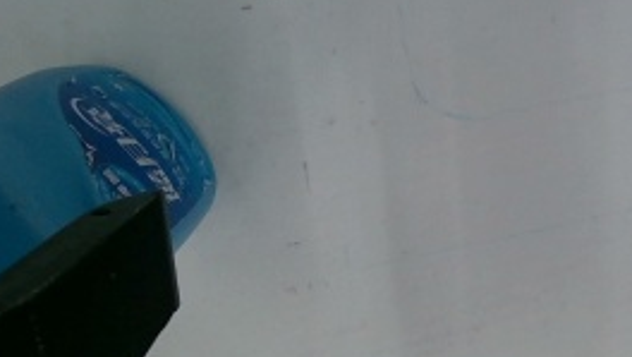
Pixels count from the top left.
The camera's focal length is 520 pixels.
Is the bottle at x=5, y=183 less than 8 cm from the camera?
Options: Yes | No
No
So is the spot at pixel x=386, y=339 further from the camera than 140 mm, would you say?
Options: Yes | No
Yes
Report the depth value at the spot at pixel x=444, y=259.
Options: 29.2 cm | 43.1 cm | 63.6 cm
29.2 cm
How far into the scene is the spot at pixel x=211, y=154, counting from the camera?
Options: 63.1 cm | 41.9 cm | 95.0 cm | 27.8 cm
27.8 cm
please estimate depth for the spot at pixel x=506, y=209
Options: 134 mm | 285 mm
285 mm
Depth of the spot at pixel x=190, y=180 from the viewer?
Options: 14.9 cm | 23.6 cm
23.6 cm
